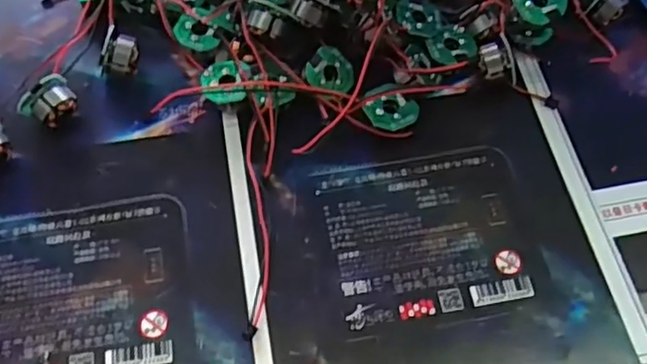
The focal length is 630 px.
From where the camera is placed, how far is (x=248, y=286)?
0.732ft

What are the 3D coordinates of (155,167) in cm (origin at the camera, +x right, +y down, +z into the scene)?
(-6.6, -0.6, 24.6)

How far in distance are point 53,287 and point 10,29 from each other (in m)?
0.123

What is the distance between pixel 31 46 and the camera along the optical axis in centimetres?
27.1

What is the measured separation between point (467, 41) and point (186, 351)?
0.164m

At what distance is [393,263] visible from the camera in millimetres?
229

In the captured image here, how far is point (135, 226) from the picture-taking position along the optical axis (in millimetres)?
233

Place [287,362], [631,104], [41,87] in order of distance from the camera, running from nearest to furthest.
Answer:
[287,362] → [41,87] → [631,104]

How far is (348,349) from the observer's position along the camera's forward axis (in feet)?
0.705

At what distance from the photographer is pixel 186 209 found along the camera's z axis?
237 mm

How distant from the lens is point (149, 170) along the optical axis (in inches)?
9.66

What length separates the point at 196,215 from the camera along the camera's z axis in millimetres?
236

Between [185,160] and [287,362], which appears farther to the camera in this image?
[185,160]

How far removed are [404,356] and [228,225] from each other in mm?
79

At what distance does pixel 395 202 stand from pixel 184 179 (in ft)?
0.268

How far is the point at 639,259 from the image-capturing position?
23.1cm

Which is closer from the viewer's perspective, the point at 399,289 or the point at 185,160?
the point at 399,289

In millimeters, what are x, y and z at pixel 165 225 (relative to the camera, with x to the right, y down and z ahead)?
(-59, 16, 234)

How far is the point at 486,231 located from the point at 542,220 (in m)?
0.022

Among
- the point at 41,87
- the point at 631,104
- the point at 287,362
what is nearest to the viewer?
the point at 287,362

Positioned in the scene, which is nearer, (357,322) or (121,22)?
(357,322)

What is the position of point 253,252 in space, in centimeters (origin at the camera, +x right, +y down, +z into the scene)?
(-2.6, 2.6, 22.9)

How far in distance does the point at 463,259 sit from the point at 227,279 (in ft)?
0.282
